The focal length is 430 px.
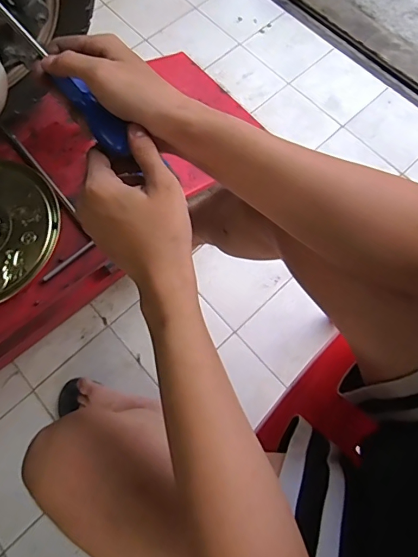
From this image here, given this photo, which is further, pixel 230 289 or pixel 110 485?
pixel 230 289

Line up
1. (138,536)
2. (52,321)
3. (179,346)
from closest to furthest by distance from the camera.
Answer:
(179,346) → (138,536) → (52,321)

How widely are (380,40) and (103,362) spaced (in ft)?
4.06

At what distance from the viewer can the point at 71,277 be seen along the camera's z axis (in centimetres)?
67.5

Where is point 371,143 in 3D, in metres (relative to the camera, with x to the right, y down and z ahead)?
(0.430, -0.362, 1.126)

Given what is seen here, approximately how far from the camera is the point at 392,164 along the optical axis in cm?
111.5

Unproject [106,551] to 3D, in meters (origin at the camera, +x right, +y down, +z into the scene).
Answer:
(-0.088, 0.229, 0.399)

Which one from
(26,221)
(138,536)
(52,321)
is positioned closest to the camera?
(138,536)

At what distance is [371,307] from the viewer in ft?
1.38

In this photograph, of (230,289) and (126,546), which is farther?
(230,289)

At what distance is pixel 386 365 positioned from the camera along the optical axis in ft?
1.47

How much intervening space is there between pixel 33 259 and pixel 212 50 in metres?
0.86

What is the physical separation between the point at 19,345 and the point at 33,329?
0.134 ft

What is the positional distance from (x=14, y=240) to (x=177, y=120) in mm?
474

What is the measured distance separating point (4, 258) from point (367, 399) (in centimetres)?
55.3

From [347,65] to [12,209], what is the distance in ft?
3.32

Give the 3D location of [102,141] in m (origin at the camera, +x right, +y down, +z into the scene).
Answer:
(-0.086, -0.111, 0.337)

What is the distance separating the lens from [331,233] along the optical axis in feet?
1.14

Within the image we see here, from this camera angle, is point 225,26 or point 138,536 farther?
point 225,26

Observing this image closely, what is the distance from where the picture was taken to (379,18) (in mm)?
1320

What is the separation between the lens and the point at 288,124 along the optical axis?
3.778ft

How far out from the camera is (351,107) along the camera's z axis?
114.4cm

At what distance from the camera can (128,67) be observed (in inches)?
12.05
